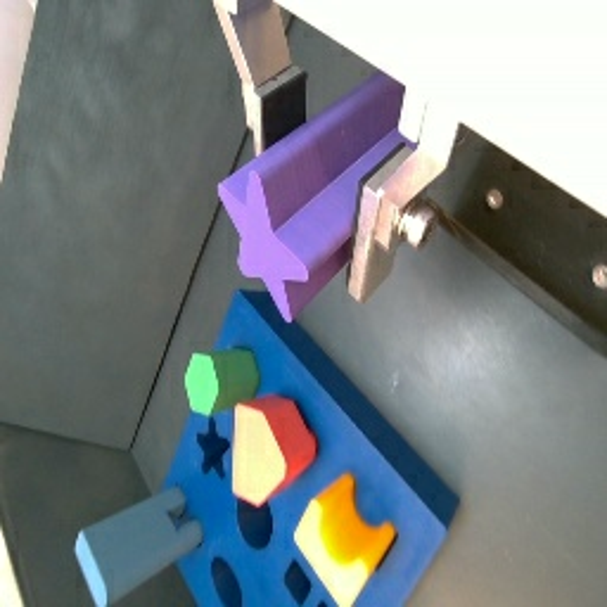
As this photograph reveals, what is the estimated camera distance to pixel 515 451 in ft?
0.882

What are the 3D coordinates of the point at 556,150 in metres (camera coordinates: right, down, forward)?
(0.044, -0.020, 0.062)

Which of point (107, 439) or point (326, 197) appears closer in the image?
point (326, 197)

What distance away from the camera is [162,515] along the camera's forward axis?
1.190 ft

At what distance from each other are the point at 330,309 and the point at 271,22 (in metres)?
0.241

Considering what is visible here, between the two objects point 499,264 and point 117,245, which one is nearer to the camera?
point 499,264

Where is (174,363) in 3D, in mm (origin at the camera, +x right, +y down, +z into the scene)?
(-157, 56, 476)

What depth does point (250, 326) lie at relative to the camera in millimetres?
343

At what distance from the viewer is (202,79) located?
0.379 metres

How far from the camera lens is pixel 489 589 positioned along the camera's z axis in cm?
27.7

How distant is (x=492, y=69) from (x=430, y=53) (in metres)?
0.012

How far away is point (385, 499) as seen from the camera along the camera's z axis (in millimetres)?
271

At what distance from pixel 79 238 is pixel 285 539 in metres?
0.326

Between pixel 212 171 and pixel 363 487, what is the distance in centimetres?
29.2

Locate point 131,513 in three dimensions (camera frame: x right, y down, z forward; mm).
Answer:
(-155, 146, 347)

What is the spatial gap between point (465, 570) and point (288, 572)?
0.145 metres

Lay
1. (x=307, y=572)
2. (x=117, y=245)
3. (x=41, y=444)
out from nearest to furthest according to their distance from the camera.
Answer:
1. (x=307, y=572)
2. (x=117, y=245)
3. (x=41, y=444)

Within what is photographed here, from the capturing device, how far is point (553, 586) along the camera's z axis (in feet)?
0.839

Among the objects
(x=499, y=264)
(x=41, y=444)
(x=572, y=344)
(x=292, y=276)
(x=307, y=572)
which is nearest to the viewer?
(x=292, y=276)

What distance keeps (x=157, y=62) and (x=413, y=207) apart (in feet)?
1.146

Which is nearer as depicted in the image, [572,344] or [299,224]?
[299,224]

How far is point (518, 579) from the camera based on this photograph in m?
0.267

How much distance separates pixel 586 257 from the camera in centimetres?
24.1
